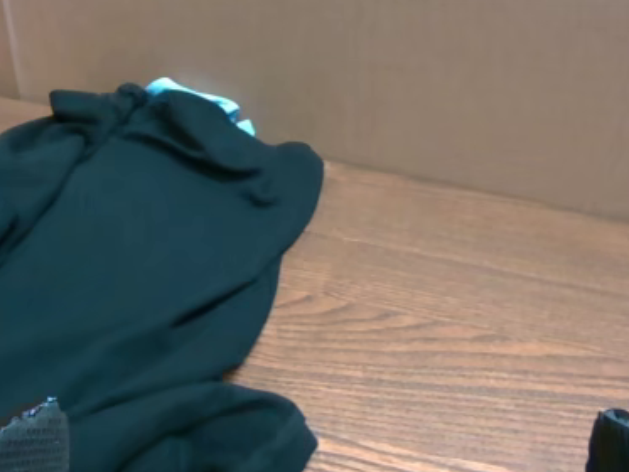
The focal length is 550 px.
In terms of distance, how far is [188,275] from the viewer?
1.269 ft

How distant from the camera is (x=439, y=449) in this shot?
30.0cm

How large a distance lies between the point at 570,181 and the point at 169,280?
44.4 cm

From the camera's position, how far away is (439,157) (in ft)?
1.976

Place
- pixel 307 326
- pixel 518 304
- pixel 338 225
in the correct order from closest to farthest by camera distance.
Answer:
1. pixel 307 326
2. pixel 518 304
3. pixel 338 225

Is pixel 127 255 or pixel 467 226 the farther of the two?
pixel 467 226

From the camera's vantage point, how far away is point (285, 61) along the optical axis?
57.5 centimetres

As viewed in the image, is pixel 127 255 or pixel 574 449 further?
pixel 127 255

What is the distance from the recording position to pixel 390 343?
1.218 feet

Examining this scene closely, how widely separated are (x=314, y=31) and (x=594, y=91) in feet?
0.936

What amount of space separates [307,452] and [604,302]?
311 millimetres

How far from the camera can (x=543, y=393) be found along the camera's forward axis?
0.349 m

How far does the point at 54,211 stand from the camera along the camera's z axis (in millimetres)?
418

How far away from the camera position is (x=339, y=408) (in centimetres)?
31.6

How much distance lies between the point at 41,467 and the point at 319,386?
0.250 meters

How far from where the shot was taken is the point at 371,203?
0.547 m

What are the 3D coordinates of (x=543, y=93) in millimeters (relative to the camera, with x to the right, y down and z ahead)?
(231, -143, 542)

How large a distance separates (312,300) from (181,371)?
5.11 inches

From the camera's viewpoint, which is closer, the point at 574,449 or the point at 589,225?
the point at 574,449

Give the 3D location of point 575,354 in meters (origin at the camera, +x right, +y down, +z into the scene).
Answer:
(0.188, 0.085, 0.386)

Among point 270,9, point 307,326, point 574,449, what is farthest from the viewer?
point 270,9

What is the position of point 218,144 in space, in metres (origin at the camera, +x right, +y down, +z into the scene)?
(-0.091, -0.088, 0.527)

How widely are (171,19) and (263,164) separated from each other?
0.636 feet
